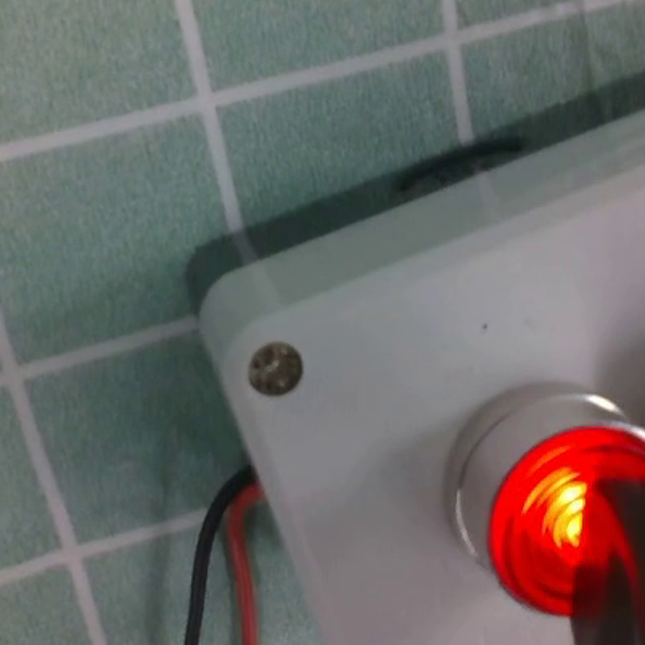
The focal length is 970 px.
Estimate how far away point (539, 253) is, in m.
0.119
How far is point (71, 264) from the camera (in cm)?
17.5
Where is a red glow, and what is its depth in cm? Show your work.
Location: (538, 544)
Edge pixels: (507, 589), (624, 429)
Size in pixels = sqrt((624 - 507)^2 + (589 - 429)^2) = 198 px
True size ≈ 2.3 cm
Distance from the camera = focal length * true size / size in pixels = 970 * 2.3 / 198 = 11.3 cm
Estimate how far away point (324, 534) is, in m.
0.125
